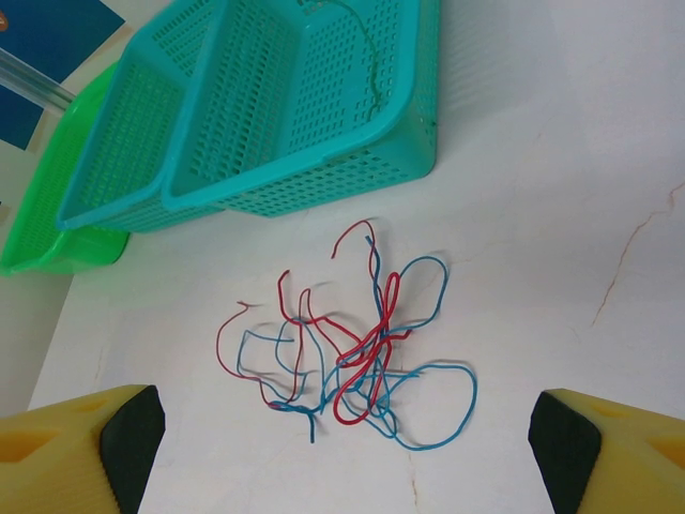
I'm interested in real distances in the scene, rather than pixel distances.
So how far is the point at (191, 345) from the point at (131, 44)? The real-world distance between the point at (191, 345) and the point at (131, 44) is approximately 0.503 m.
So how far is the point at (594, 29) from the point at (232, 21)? The real-world distance between the point at (594, 29) and the point at (232, 21) is approximately 0.368 m.
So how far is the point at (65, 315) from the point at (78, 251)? The real-world distance between the point at (65, 315) and the point at (78, 251) is approximately 0.180 m.
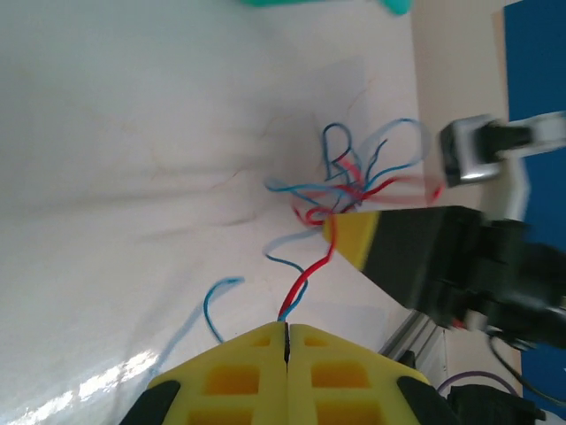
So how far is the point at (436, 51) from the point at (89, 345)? The real-world distance between the point at (436, 51) and the point at (89, 345) is approximately 0.689 m.
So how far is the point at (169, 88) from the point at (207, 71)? The real-world distance between the point at (169, 88) and the point at (207, 71) is approximately 0.034 m.
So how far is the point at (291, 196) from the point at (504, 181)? The real-world distance between the point at (291, 196) and the point at (504, 181) is approximately 0.149 m.
